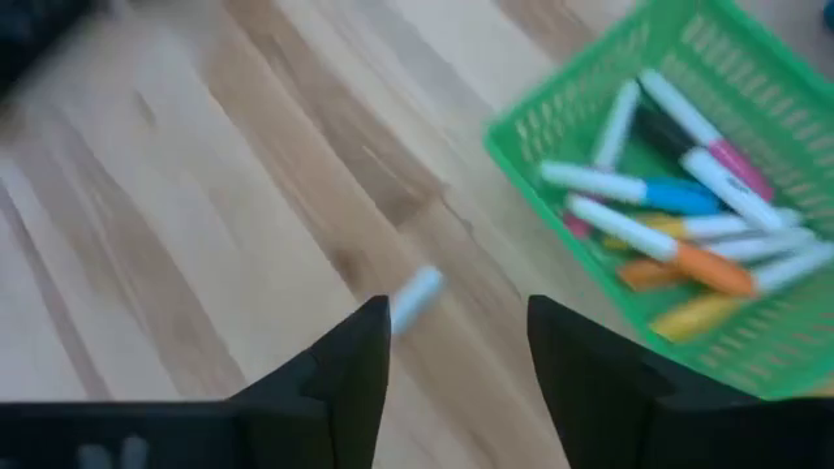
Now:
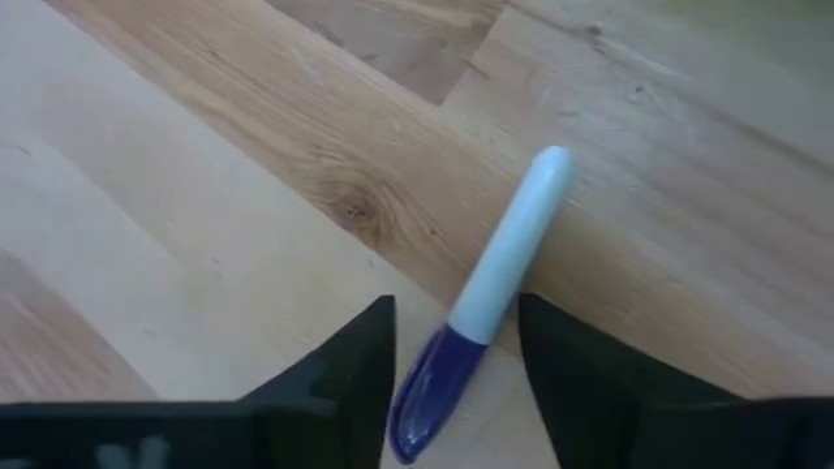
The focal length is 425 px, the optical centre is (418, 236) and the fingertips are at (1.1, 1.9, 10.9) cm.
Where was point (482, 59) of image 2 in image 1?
[419, 214]
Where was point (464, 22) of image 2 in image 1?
[415, 195]
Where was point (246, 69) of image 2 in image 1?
[315, 181]
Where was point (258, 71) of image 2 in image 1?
[320, 184]
